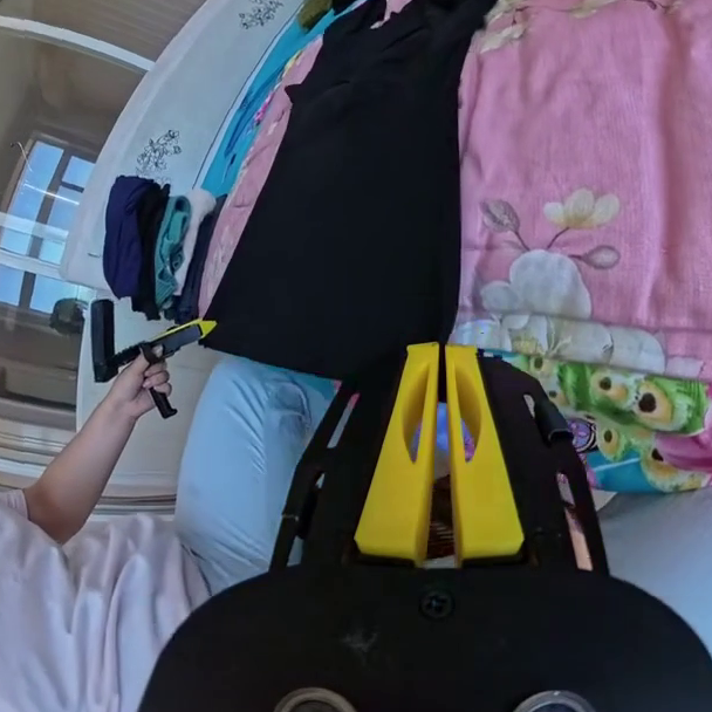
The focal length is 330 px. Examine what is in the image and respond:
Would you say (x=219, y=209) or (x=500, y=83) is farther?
(x=219, y=209)

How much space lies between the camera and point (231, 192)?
31.71 inches

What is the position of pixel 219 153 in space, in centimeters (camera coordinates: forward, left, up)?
(117.0, 59.9, 79.7)

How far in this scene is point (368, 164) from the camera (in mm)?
312

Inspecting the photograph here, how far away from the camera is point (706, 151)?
0.08 m

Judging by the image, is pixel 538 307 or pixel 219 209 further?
pixel 219 209

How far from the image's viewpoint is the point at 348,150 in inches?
13.50

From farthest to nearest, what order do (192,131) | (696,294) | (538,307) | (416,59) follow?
(192,131), (416,59), (538,307), (696,294)

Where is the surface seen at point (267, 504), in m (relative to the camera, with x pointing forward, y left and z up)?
(0.430, 0.128, -0.200)

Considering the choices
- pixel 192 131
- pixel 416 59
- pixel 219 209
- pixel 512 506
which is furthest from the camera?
pixel 192 131

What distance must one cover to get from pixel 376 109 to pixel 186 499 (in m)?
0.56

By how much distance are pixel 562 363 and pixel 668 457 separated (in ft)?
0.29

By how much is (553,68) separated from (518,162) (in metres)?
0.10

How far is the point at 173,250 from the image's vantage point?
2.515 feet

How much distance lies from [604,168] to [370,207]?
0.21m

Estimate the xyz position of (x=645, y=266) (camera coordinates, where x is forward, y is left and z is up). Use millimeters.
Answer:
(121, -147, 47)

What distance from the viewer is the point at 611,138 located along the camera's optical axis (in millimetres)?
131

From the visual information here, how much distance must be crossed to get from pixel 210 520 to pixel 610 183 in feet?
1.76

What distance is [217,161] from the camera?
1163 millimetres

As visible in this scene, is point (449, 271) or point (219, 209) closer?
point (449, 271)

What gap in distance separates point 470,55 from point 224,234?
638 mm

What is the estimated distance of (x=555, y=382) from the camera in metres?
0.18

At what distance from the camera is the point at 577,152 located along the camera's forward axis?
149 mm
